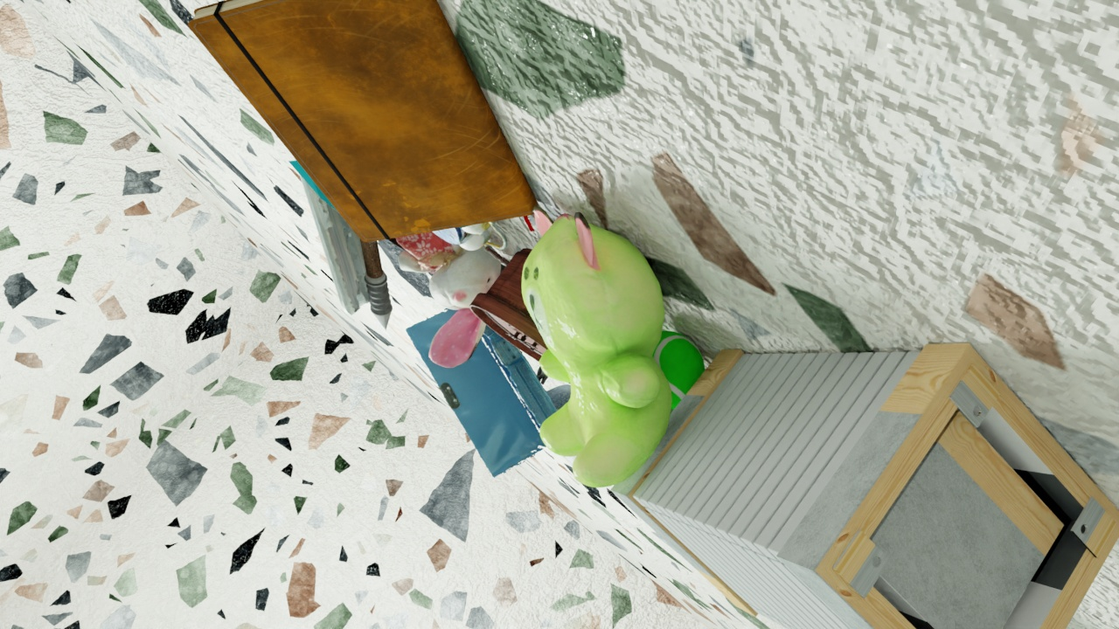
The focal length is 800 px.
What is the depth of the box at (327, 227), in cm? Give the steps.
Opposite edges: (298, 163), (352, 314)
Real size ≈ 17.1 cm
Apparent size = √((352 − 298)² + (314 − 163)²) = 160 px
Depth = focal length × real size / apparent size = 800 × 17.1 / 160 = 85.5 cm
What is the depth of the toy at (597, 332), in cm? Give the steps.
Opposite edges: (579, 212), (615, 485)
Real size ≈ 20.5 cm
Apparent size = √((615 − 579)² + (485 − 212)²) = 275 px
Depth = focal length × real size / apparent size = 800 × 20.5 / 275 = 59.6 cm
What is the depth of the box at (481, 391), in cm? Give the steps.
Opposite edges: (445, 310), (532, 456)
Real size ≈ 20.9 cm
Apparent size = √((532 − 445)² + (456 − 310)²) = 170 px
Depth = focal length × real size / apparent size = 800 × 20.9 / 170 = 98.4 cm
